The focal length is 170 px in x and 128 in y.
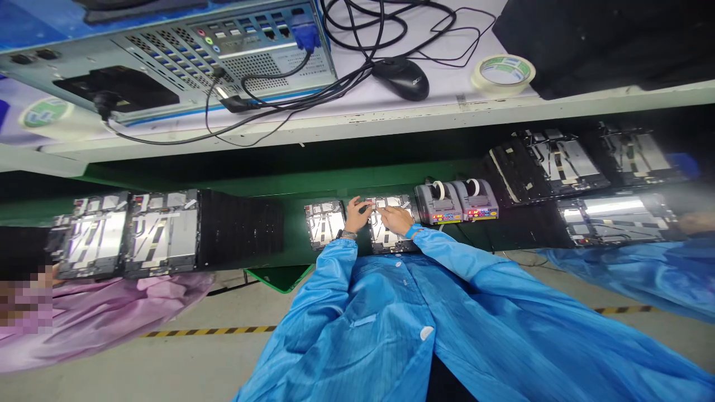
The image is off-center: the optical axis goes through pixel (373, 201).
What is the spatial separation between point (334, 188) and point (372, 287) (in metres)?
0.540

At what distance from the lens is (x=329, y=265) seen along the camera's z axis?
0.439 m

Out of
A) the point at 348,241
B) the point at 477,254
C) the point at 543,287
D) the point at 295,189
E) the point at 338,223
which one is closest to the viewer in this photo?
the point at 543,287

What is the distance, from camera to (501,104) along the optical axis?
0.297 metres

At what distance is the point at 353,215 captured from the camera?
0.544m

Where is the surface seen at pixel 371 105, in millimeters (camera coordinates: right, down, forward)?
(-4, -229, 313)

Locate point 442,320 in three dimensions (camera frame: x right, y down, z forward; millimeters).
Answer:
(87, 197, 220)

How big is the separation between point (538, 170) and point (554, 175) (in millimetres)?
42

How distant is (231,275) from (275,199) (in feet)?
4.475

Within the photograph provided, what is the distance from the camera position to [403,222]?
19.57 inches

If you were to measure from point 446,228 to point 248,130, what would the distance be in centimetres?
71.3

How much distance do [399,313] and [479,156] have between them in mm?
663

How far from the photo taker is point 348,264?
45.1 cm

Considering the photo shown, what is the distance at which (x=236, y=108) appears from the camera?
30.6 centimetres

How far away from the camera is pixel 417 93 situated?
11.83 inches

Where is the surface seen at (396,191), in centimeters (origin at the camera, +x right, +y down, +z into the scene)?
(9.7, -6.4, 74.2)

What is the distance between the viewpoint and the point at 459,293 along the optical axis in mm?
281

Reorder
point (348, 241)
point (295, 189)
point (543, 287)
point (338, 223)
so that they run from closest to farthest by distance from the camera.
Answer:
1. point (543, 287)
2. point (348, 241)
3. point (338, 223)
4. point (295, 189)

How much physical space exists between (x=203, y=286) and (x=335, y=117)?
1323 millimetres

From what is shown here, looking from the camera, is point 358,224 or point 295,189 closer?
point 358,224

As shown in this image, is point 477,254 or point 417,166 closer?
point 477,254

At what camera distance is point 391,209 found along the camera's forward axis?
530 millimetres

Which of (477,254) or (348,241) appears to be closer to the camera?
(477,254)
